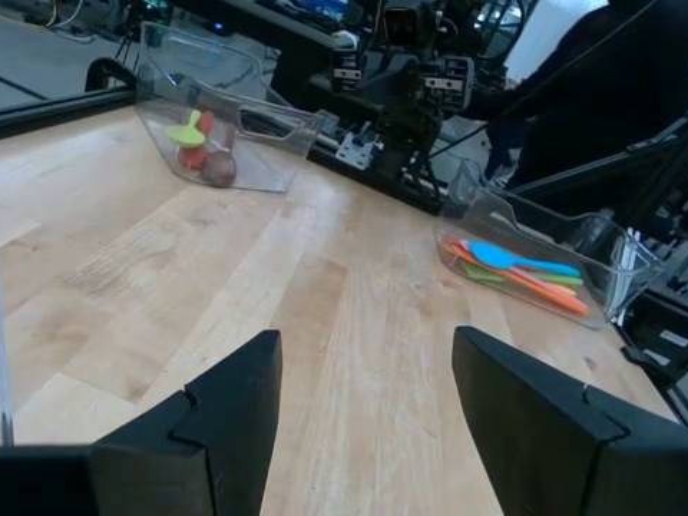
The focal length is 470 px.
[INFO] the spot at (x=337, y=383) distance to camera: 327 mm
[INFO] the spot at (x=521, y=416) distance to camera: 78 mm
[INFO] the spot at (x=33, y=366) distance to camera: 239 mm
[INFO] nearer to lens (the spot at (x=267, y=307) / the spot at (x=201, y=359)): the spot at (x=201, y=359)
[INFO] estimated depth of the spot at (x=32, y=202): 354 mm
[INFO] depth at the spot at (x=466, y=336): 101 mm
